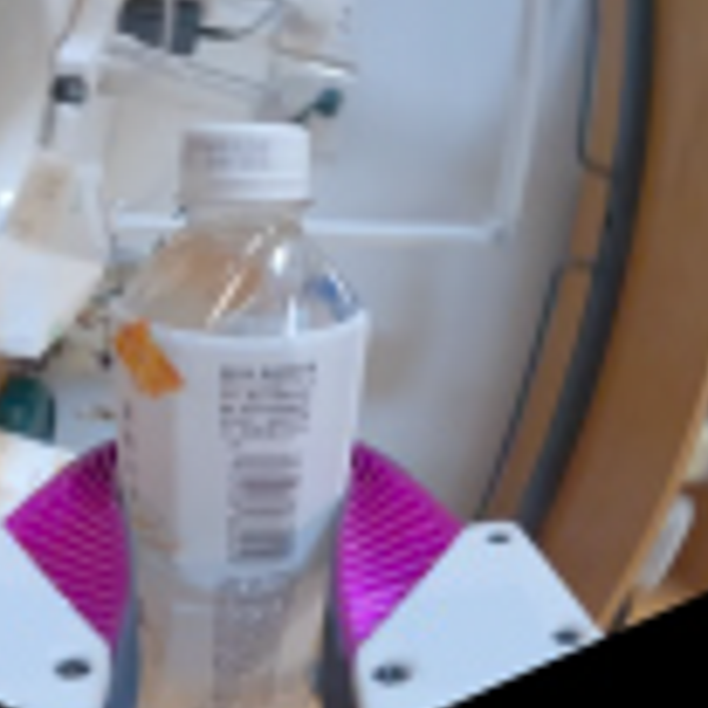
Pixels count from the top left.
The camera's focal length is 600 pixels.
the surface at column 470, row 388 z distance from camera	64.0 cm
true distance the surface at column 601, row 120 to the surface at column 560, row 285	17.4 cm
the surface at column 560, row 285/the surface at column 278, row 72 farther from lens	the surface at column 560, row 285
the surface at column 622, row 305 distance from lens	51.5 cm
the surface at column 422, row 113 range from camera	55.1 cm
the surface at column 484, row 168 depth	57.9 cm
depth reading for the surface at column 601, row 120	54.7 cm
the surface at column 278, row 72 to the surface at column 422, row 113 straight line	14.8 cm
